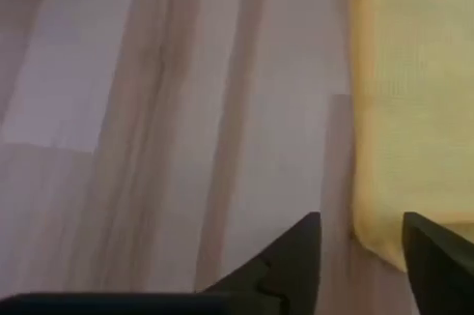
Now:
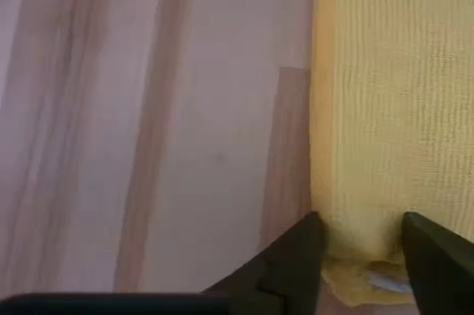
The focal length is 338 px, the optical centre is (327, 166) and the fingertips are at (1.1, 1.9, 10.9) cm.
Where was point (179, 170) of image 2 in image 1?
[251, 177]
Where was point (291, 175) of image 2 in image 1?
[345, 176]
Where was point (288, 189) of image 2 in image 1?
[341, 189]
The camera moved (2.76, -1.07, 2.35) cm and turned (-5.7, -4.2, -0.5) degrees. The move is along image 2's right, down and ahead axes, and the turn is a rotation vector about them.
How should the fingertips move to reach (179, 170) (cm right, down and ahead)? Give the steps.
In image 1: (251, 177)
Lens distortion: small
Without the rotation = (251, 177) rotated by (5.7, 4.2, 0.5) degrees = (277, 143)
Shift in x = 277 − 179 = 98 px
Pixels from centre = 277 − 327 = -50 px
Depth = (focal length × move right − pixels from centre × move ahead) ÷ shift = (338 × 2.76 − (-50) × 2.35) ÷ 98 = (932.88 − (-117.5)) ÷ 98 = 1050.38 ÷ 98 = 10.7 cm
Right of the camera = (x − centre x) × depth ÷ focal length = (179 − 327) × 10.7 ÷ 338 = -4.7 cm
Down from the camera = (y − centre y) × depth ÷ focal length = (170 − 166) × 10.7 ÷ 338 = 0.1 cm
From the fingertips = (right, down, depth) − fingertips = (-4.7, 0.1, 10.7) − (1.1, 1.9, 10.9) = (-5.8, -1.8, -0.2) cm
Between the fingers? no
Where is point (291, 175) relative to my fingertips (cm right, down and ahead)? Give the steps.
In image 1: (345, 176)
Lens distortion: small
Without the rotation = (345, 176) rotated by (5.7, 4.2, 0.5) degrees = (370, 143)
Shift in x = 370 − 291 = 79 px
Pixels from centre = 370 − 327 = 43 px
Depth = (focal length × move right − pixels from centre × move ahead) ÷ shift = (338 × 2.76 − 43 × 2.35) ÷ 79 = (932.88 − 101.05) ÷ 79 = 831.83 ÷ 79 = 10.5 cm
Right of the camera = (x − centre x) × depth ÷ focal length = (291 − 327) × 10.5 ÷ 338 = -1.1 cm
Down from the camera = (y − centre y) × depth ÷ focal length = (175 − 166) × 10.5 ÷ 338 = 0.3 cm
From the fingertips = (right, down, depth) − fingertips = (-1.1, 0.3, 10.5) − (1.1, 1.9, 10.9) = (-2.2, -1.6, -0.4) cm
Between the fingers? maybe
